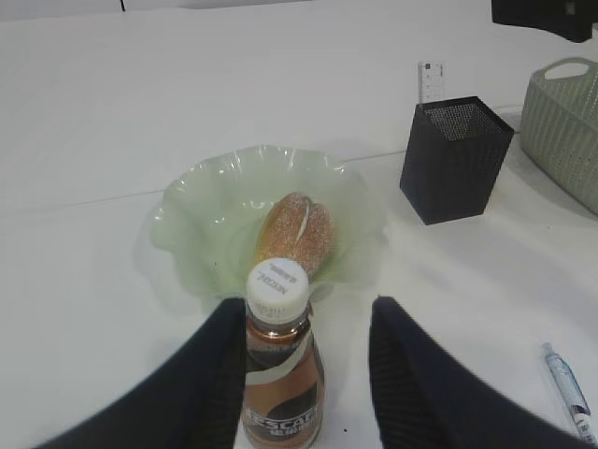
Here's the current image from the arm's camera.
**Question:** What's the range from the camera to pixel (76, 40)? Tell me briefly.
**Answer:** Estimated at 85.7 centimetres.

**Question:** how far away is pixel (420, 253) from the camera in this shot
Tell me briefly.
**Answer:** 47.2 centimetres.

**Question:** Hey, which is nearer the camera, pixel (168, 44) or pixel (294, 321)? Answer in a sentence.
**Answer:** Pixel (294, 321) is in front.

